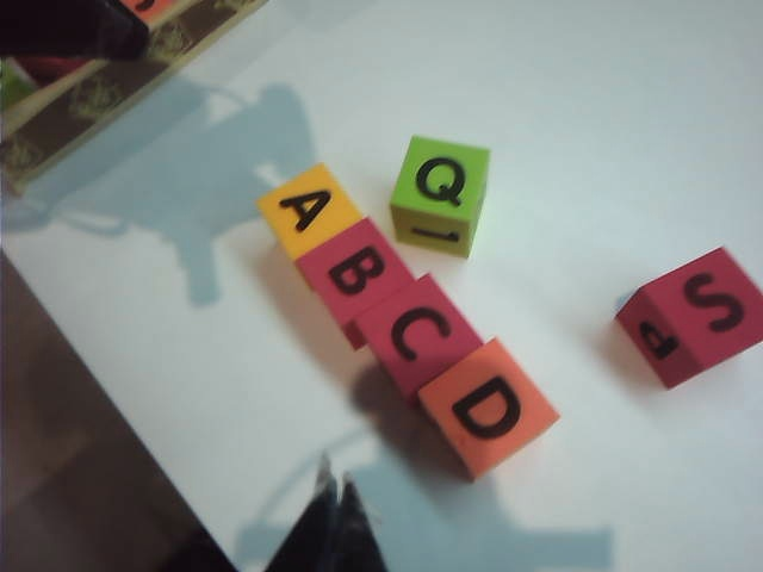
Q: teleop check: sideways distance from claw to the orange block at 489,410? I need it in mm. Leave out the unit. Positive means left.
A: -55
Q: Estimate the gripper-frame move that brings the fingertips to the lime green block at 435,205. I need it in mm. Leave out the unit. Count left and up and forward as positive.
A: (-31, -43, +229)
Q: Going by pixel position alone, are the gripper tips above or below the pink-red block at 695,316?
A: Below
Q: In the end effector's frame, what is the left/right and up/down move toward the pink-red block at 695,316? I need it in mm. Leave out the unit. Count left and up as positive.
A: (-158, -73)
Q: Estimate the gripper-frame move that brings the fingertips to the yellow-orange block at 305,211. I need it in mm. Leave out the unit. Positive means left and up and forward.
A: (+45, -49, +232)
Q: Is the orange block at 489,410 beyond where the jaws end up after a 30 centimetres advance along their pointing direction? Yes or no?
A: No
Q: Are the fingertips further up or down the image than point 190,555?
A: Up
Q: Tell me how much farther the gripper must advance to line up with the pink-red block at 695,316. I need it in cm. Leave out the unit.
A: 16.4
